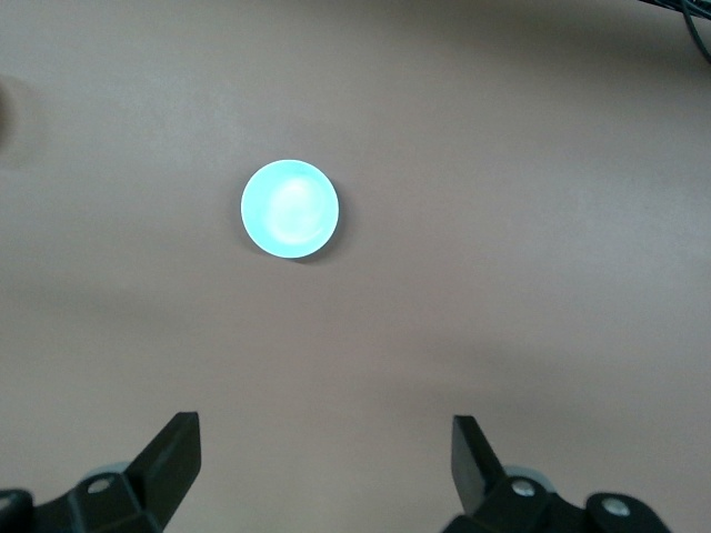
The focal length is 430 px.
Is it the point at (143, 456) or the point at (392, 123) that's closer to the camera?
point at (143, 456)
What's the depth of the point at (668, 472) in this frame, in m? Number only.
0.617
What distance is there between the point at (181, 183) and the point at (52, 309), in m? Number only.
0.251
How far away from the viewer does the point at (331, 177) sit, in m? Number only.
0.569
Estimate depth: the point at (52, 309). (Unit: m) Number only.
0.585
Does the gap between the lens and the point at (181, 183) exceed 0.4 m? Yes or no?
Yes.
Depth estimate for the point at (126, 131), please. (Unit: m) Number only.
0.560
